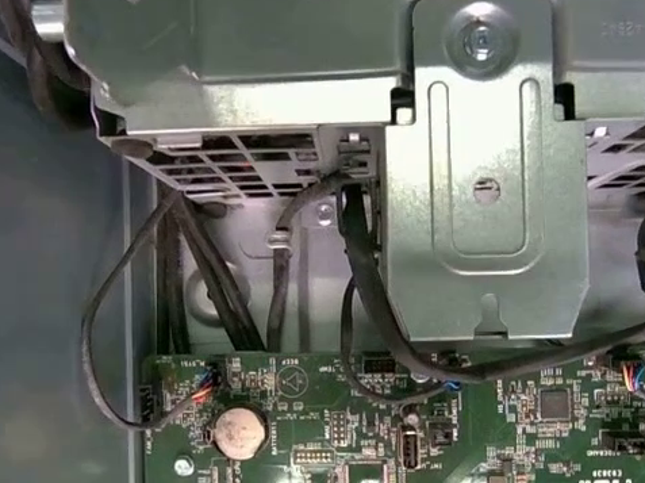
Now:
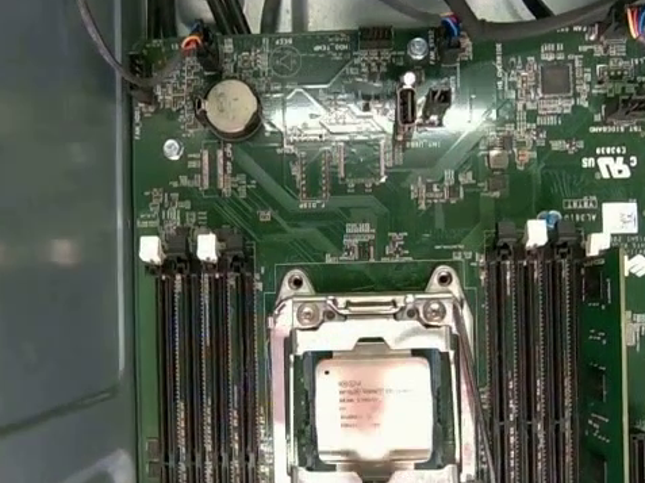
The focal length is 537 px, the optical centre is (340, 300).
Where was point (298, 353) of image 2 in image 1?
out of view
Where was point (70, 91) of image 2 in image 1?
[87, 475]
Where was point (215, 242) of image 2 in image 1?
out of view
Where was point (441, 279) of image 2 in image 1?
out of view
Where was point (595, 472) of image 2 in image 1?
out of view
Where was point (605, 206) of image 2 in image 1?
out of view
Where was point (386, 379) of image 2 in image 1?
out of view
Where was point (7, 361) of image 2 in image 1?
out of view
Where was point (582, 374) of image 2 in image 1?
out of view
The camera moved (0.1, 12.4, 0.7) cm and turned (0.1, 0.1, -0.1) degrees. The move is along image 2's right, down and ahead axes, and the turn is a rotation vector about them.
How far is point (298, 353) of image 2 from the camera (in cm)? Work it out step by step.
Match in image 1: out of view, so can't triangulate
Depth ≈ 19.7 cm
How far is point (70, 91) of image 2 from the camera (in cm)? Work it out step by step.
Match in image 1: (87, 475)
Lens distortion: small
With the camera's turn undone = (87, 475) rotated by (-0.1, -0.1, 0.1) degrees = (85, 476)
Shift in y = 476 - 91 = 385 px
Pixels from centre = 476 - 300 = 176 px
Depth = (focal length × move down - pixels from centre × move ahead) / shift = (537 × 12.4 - 176 × 0.7) / 385 = (6658.8 - 123.2) / 385 = 6535.6 / 385 = 17.0 cm
